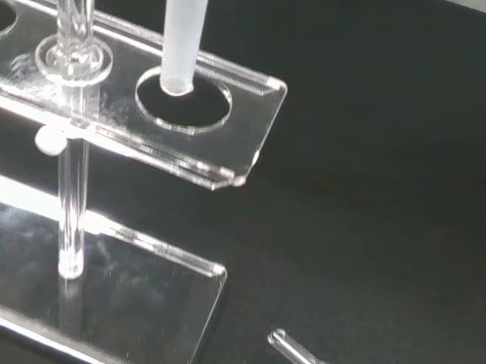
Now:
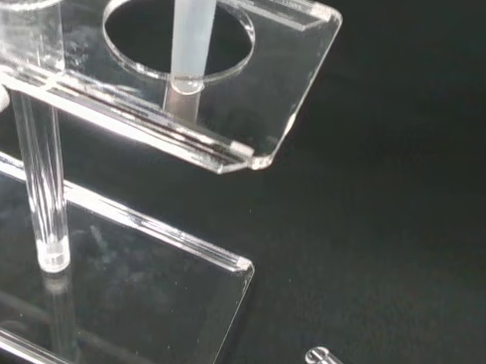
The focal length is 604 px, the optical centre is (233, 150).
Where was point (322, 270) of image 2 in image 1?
[280, 274]
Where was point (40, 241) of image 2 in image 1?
[62, 253]
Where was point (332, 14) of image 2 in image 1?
[281, 85]
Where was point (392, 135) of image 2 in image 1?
[334, 168]
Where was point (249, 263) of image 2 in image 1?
[223, 269]
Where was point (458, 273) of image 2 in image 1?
[386, 275]
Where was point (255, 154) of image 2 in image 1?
[235, 175]
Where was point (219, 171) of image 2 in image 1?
[212, 187]
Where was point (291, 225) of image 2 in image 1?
[255, 240]
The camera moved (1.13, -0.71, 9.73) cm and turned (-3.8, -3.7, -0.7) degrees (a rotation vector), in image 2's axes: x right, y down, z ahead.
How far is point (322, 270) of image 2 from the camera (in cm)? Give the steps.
Match in image 1: (280, 274)
Lens distortion: small
Corrected for the turn = (280, 274) rotated by (3.8, 3.7, 0.7) degrees = (317, 234)
Disparity in y = 234 − 270 = -36 px
Pixels from centre = 234 − 150 = 84 px
Depth = (focal length × move down − pixels from centre × move ahead) / disparity = (604 × (-0.71) − 84 × 9.73) / (-36) = (-428.84 − 817.32) / (-36) = -1246.16 / (-36) = 34.6 cm
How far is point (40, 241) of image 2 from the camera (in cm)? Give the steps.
Match in image 1: (62, 253)
Lens distortion: small
Corrected for the turn = (62, 253) rotated by (3.8, 3.7, 0.7) degrees = (104, 209)
Disparity in x = 104 − 40 = 64 px
Pixels from centre = 104 − 233 = -129 px
Depth = (focal length × move right − pixels from centre × move ahead) / disparity = (604 × 1.13 − (-129) × 9.73) / 64 = (682.52 − (-1255.17)) / 64 = 1937.69 / 64 = 30.3 cm
